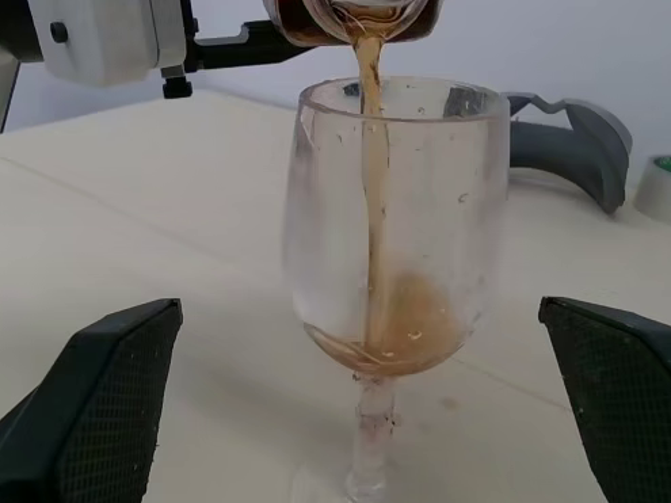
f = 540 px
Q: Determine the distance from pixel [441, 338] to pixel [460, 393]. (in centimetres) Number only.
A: 14.7
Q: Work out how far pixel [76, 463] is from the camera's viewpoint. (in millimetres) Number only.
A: 58
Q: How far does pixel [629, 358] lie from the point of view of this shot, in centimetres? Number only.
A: 7.9
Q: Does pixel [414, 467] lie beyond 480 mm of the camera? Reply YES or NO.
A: NO
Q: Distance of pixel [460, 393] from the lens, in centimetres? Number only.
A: 29.9
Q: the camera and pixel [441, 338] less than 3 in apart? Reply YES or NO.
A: NO
